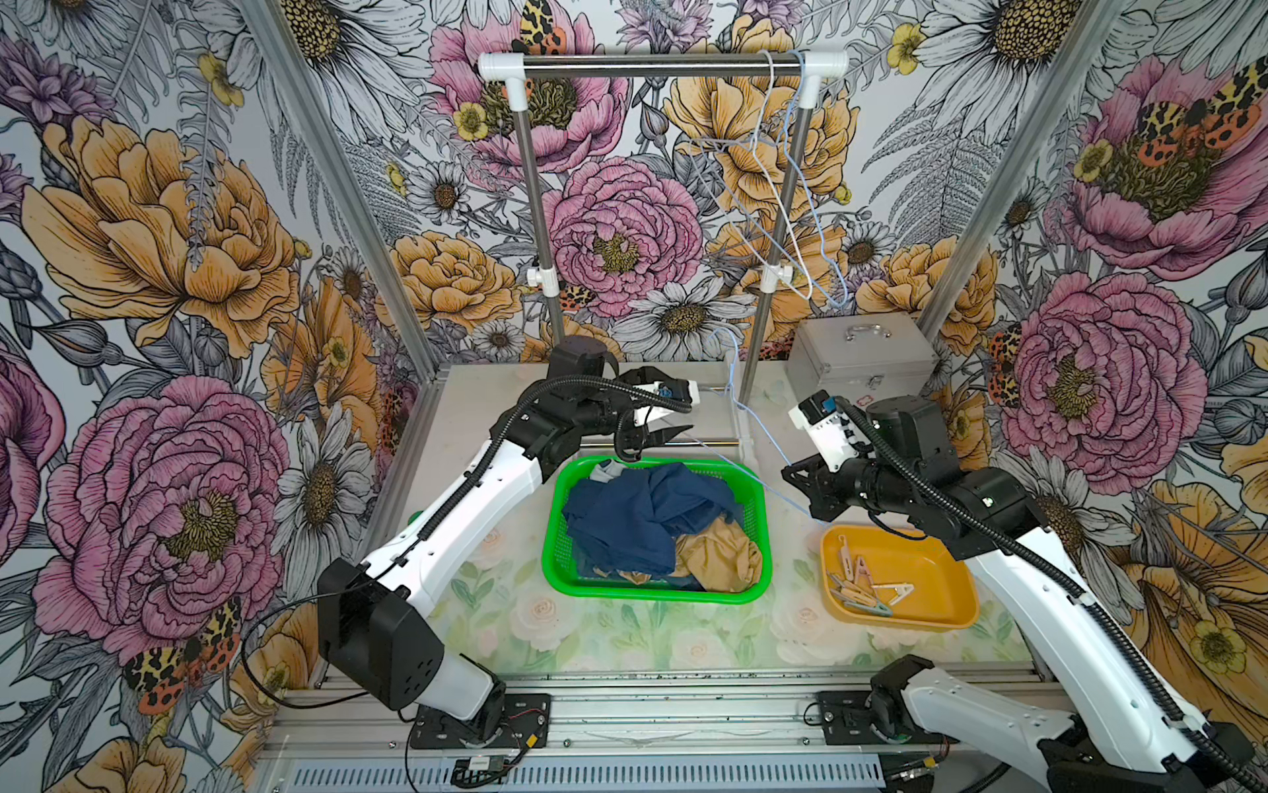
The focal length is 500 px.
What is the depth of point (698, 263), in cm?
106.2
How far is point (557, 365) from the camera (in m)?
0.569
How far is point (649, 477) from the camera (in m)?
0.869
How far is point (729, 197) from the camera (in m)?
0.957
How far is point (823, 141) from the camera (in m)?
0.881
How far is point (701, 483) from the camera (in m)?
0.842
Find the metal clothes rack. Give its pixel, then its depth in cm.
(776, 277), 81.6 cm
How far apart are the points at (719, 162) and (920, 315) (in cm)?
60.6
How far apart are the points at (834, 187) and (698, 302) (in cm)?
35.3
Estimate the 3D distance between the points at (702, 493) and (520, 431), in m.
0.390
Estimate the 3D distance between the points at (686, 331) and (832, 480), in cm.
67.7
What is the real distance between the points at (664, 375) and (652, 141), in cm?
45.9
